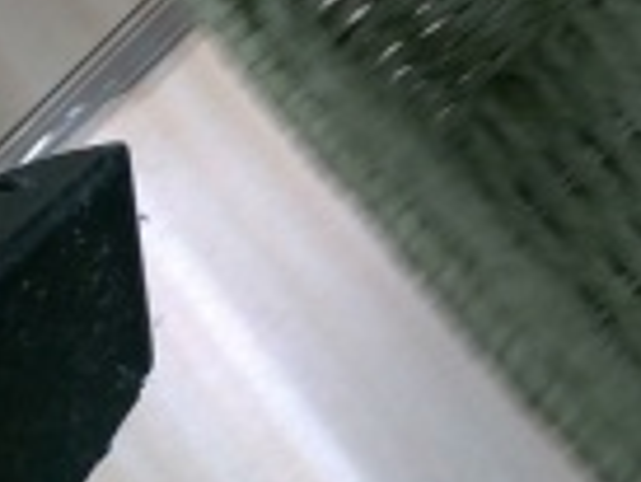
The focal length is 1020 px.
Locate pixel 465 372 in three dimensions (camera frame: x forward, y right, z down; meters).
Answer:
(0.250, 0.036, 0.032)

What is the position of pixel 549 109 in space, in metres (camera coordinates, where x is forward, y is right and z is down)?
(0.246, 0.057, -0.032)

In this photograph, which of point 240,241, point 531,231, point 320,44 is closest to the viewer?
point 320,44

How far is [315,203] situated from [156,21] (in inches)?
2.92

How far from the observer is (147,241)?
0.946ft

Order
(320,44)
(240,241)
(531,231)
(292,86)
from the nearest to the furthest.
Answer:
(292,86) → (320,44) → (531,231) → (240,241)

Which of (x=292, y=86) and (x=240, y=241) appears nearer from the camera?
(x=292, y=86)

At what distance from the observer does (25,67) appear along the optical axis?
31.3cm

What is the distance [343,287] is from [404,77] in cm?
6.8

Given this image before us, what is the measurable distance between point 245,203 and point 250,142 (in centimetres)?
1.7

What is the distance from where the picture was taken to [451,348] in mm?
252

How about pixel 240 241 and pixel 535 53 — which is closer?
pixel 535 53

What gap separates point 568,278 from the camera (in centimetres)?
23.8

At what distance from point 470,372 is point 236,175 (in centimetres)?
8.3

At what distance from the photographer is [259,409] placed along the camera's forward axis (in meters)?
0.269

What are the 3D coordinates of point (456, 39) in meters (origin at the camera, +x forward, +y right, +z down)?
(0.219, 0.030, -0.044)

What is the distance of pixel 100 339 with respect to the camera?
9.0 cm

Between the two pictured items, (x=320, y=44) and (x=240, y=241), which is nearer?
(x=320, y=44)

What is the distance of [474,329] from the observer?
0.132m

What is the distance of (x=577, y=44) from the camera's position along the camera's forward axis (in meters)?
0.247

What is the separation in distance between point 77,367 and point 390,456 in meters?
0.176

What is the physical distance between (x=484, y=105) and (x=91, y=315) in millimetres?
178

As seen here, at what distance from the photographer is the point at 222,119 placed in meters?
0.287
